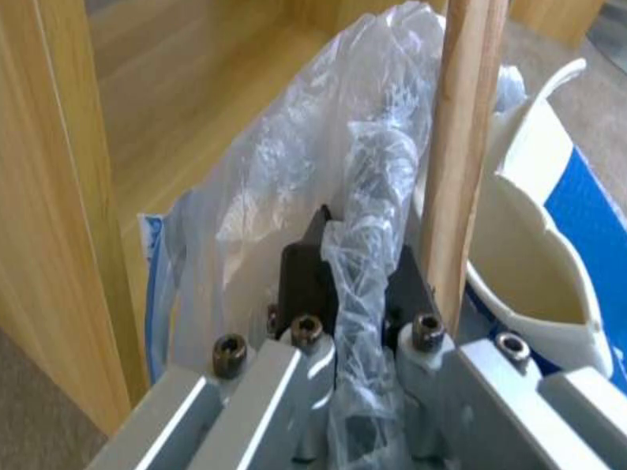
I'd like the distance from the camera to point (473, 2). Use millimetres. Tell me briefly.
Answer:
The depth at point (473, 2) is 119 millimetres.
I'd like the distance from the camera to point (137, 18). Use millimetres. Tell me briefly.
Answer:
The depth at point (137, 18) is 658 millimetres.
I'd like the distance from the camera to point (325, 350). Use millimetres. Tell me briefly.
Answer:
The depth at point (325, 350) is 96 millimetres.
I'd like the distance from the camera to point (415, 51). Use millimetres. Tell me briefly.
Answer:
The depth at point (415, 51) is 139 millimetres.
